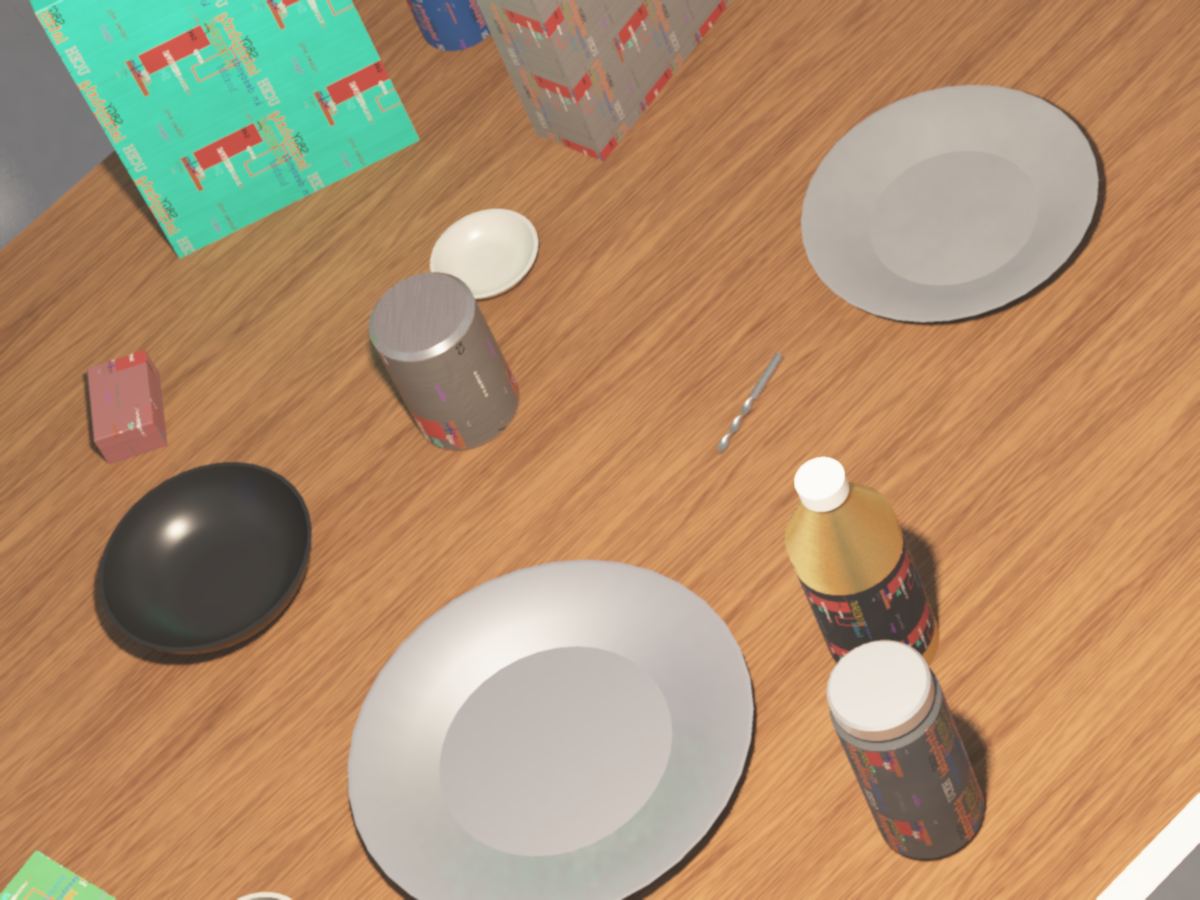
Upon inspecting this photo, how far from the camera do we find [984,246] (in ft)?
8.149

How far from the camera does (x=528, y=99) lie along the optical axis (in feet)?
8.605

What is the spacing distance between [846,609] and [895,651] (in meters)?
0.104

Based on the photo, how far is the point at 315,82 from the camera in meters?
2.615

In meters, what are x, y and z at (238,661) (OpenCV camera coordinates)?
(-0.241, 0.141, 2.460)

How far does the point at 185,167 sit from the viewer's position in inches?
103.45

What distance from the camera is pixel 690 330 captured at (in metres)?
2.518

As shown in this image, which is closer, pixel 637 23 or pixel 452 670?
pixel 452 670

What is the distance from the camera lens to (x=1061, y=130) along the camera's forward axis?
250.4cm

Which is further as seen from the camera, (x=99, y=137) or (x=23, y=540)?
(x=99, y=137)

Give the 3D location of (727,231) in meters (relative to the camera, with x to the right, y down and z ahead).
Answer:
(0.088, -0.152, 2.560)

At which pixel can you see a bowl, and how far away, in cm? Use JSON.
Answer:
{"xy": [487, 251], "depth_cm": 260.5}

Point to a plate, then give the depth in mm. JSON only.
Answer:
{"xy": [551, 737], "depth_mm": 2350}

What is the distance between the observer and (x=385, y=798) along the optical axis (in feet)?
7.695

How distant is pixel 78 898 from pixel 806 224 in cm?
71.5

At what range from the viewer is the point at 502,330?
2564 mm

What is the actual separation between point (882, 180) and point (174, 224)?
0.517 metres

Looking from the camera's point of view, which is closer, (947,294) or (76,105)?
(947,294)

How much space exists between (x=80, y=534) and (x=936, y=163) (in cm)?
64.5
